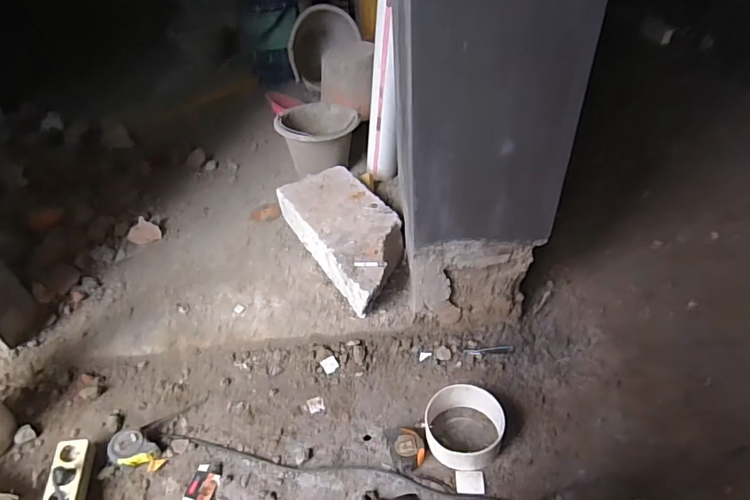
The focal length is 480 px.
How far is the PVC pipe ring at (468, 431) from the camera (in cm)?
90.6
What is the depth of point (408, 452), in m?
0.90
